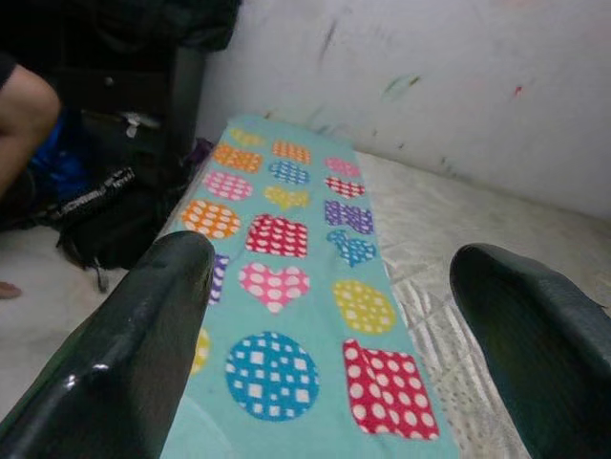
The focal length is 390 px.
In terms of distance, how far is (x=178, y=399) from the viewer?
0.266 ft

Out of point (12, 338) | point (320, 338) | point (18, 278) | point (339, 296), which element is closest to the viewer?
point (320, 338)

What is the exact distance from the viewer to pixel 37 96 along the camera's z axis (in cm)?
83.5

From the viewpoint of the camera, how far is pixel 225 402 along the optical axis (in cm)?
47.7

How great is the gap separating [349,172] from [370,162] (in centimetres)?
21.0

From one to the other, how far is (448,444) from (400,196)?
850 millimetres

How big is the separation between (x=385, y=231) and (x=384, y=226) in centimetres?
3.0

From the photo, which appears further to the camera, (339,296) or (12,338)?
(12,338)

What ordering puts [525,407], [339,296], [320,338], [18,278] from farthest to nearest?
[18,278]
[339,296]
[320,338]
[525,407]

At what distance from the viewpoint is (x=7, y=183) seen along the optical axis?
88.2 cm

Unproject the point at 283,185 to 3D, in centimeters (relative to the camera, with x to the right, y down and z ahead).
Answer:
(-6.9, -11.7, 105.0)

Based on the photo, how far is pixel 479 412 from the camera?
0.596 meters

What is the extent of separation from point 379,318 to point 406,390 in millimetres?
147

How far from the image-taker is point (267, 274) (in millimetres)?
712

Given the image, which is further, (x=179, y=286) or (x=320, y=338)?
(x=320, y=338)

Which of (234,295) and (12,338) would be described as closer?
(234,295)

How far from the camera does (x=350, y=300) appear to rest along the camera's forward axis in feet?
2.370

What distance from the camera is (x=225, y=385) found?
19.50 inches

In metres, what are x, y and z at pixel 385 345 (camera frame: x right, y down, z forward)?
(0.129, 0.196, 0.650)

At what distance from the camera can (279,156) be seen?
1.219m

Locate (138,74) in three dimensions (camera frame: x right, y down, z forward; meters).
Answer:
(-0.469, -0.429, 1.063)

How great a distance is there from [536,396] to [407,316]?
705mm

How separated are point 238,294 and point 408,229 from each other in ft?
1.953
